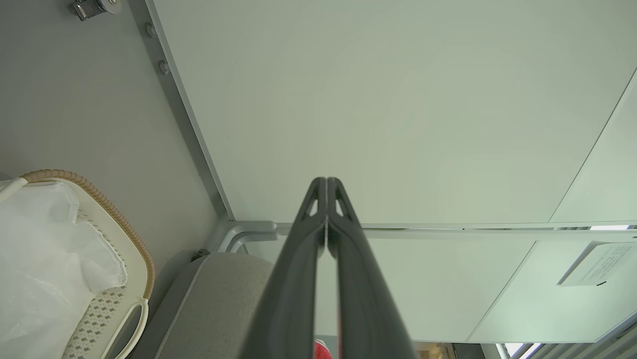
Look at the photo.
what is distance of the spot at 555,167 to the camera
66.8 centimetres

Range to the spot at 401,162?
74.2 centimetres

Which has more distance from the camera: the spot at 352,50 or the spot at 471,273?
the spot at 471,273

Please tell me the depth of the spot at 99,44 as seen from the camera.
51.1 centimetres

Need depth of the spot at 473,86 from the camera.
58.4 centimetres

